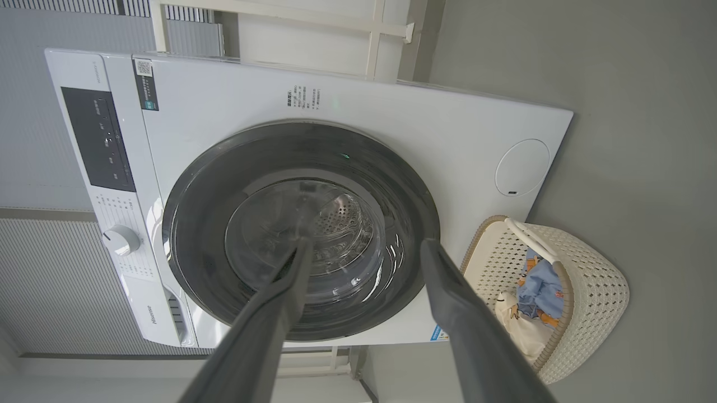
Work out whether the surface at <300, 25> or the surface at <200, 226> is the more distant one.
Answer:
the surface at <300, 25>
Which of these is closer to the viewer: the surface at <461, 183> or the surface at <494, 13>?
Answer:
the surface at <461, 183>
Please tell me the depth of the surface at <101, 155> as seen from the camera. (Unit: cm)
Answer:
39.2 cm
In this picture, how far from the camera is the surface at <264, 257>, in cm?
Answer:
54.3 cm
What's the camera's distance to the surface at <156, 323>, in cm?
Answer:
55.2 cm
